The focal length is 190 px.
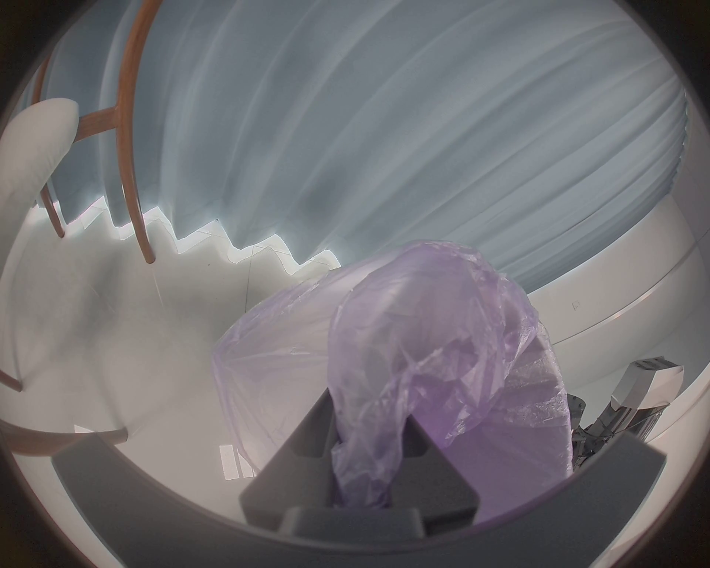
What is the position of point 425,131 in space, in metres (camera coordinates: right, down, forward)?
(0.154, -0.335, 0.330)

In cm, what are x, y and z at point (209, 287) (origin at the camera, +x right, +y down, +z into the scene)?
(-42.0, 0.6, 46.9)

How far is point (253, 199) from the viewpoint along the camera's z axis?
402 mm

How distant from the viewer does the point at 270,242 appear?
0.661 meters

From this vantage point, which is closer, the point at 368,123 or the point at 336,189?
the point at 368,123

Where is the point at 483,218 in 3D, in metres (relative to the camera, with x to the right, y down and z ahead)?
(0.467, -0.240, 0.589)

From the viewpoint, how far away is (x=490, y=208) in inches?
22.19

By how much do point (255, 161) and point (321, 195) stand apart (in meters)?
0.194

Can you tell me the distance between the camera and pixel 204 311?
1.423 feet

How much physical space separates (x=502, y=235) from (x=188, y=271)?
3.771ft

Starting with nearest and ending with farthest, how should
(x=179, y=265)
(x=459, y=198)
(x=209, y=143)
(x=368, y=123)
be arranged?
(x=209, y=143), (x=368, y=123), (x=179, y=265), (x=459, y=198)

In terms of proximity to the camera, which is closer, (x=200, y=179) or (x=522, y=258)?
(x=200, y=179)

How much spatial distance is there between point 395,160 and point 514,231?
2.133 feet

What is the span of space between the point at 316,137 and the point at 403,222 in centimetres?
38.9

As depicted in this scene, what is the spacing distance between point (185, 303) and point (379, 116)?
0.670 meters

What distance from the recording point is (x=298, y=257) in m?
0.659

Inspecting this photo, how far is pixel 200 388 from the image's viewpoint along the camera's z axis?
0.343 meters

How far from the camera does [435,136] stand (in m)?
0.329

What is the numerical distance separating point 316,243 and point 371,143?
0.343 metres

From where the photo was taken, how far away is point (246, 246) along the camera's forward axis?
525mm

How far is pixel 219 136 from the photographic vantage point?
0.883 ft

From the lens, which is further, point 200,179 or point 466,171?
point 466,171

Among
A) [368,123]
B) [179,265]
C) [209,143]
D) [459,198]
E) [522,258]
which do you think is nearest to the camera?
[209,143]
